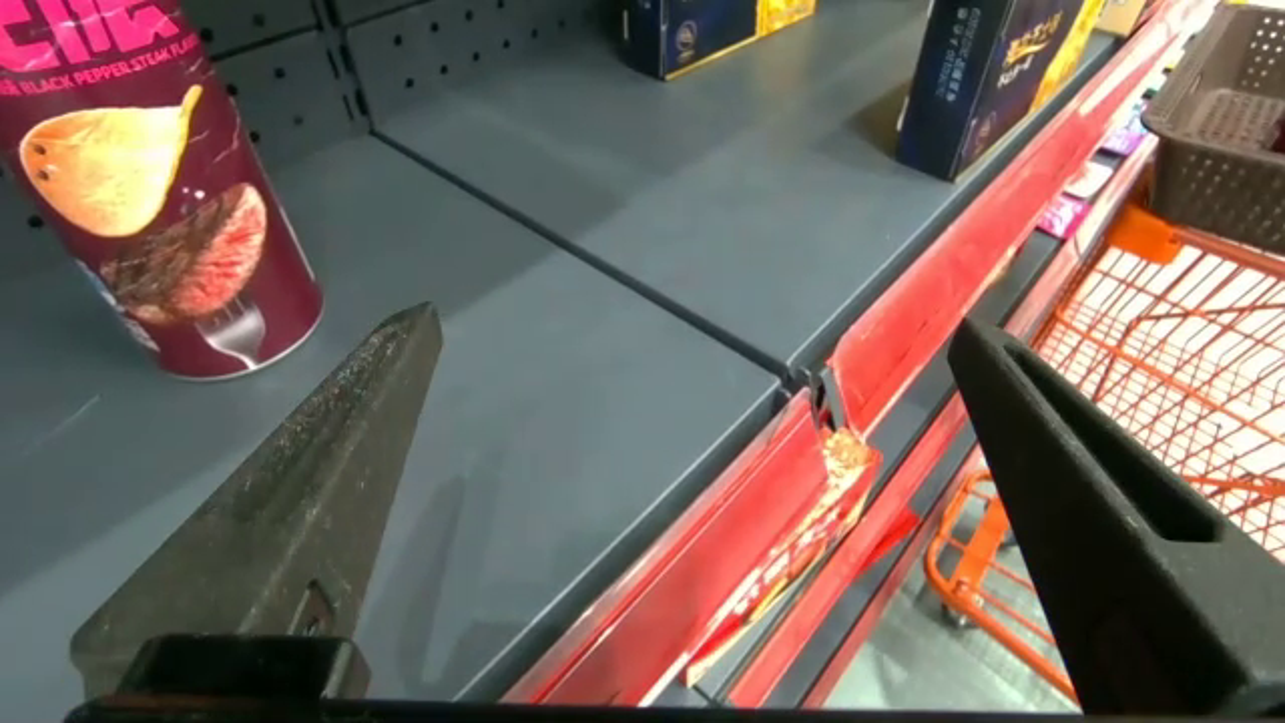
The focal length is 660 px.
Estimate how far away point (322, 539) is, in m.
0.082
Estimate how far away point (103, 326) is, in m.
0.267
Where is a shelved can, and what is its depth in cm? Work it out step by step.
Location: (173, 201)
Endpoints: (52, 232), (242, 119)
Size in the image = sqrt((242 - 52)**2 + (232 - 119)**2) = 221 px
Real size ~ 6.7 cm
Depth = focal length * real size / size in the image = 660 * 6.7 / 221 = 20.0 cm
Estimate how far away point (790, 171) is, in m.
0.333
